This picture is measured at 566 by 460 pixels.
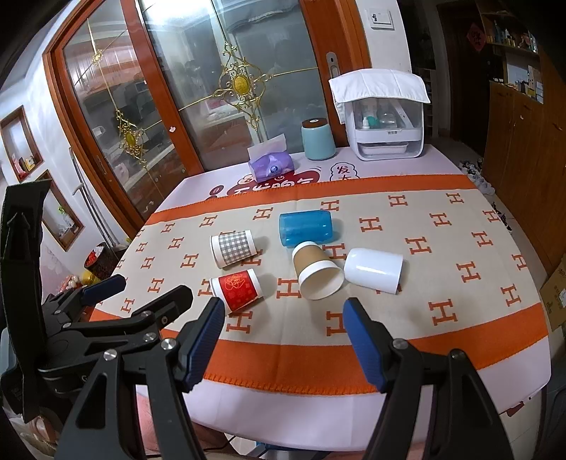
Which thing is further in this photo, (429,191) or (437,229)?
(429,191)

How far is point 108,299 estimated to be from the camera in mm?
477

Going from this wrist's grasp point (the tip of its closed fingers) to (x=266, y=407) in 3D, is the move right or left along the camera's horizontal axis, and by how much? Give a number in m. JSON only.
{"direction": "left", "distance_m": 0.025}

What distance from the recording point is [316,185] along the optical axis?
0.60m

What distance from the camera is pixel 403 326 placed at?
27.5cm

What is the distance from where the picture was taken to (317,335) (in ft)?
1.00

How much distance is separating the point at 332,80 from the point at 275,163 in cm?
32.5

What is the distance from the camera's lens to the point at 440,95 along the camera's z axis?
6.046 ft

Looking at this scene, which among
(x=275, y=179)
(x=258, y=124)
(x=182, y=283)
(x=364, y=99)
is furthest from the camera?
(x=258, y=124)

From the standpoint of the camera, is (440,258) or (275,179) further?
(275,179)

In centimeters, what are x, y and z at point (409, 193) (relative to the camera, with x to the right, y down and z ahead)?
(32.4, -13.0, 47.9)

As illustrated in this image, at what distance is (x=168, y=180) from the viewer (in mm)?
1103

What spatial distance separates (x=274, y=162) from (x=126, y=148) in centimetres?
90.4

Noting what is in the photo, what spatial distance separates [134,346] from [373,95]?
0.67 meters

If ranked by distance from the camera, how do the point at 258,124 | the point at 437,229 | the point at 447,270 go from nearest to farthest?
the point at 447,270
the point at 437,229
the point at 258,124

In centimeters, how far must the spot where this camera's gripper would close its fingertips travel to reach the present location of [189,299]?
7.2

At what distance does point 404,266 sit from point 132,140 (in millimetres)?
1281

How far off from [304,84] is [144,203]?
131.6cm

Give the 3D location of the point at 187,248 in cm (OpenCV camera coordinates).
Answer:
(-25.8, 1.5, 53.8)

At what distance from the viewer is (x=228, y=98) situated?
69.1 cm

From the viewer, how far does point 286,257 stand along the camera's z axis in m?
0.43

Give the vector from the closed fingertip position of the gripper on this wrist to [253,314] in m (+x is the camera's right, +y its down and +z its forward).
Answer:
(-0.054, 0.087, 0.230)

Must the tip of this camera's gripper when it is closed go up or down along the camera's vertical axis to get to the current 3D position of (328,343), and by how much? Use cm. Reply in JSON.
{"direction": "down", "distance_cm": 11.2}

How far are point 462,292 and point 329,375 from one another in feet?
0.87

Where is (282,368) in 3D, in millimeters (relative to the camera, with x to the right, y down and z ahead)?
(-2, 184, 280)

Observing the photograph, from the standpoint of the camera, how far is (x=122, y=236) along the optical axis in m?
1.33

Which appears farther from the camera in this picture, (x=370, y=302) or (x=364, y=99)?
(x=364, y=99)
